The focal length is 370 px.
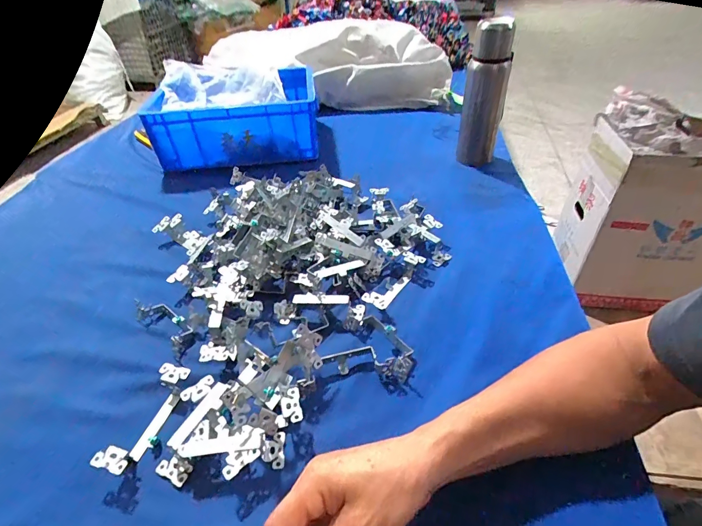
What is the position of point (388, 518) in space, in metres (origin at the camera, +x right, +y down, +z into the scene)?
(0.026, 0.177, 0.256)

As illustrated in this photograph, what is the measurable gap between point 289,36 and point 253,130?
0.363 meters

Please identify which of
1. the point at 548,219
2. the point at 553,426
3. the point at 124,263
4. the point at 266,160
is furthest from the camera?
the point at 548,219

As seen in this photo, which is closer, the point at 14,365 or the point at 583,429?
the point at 583,429

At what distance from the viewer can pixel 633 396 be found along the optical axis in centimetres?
31.2

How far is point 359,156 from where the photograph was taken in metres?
1.104

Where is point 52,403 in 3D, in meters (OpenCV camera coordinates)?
(-0.326, 0.154, 0.403)

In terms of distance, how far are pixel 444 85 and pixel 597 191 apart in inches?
20.21

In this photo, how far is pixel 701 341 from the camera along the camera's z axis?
271 millimetres

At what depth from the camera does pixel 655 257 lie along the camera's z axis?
40.08 inches

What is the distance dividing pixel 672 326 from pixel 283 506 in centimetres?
32.9

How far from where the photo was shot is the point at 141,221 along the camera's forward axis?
646mm

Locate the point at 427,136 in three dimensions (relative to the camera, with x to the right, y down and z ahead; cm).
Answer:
(19.7, -32.8, 95.2)

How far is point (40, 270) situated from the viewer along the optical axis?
580 millimetres

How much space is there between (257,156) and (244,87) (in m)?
0.169

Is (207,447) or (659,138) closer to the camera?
(207,447)

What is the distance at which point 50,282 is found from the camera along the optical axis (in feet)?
1.820

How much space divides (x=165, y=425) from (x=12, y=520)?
129 mm

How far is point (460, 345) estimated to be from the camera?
1.506 feet

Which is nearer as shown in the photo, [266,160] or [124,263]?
[124,263]

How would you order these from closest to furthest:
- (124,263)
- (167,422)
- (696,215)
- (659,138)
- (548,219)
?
1. (167,422)
2. (124,263)
3. (696,215)
4. (659,138)
5. (548,219)

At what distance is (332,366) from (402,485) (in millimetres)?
171

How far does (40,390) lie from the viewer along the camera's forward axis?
0.416 metres
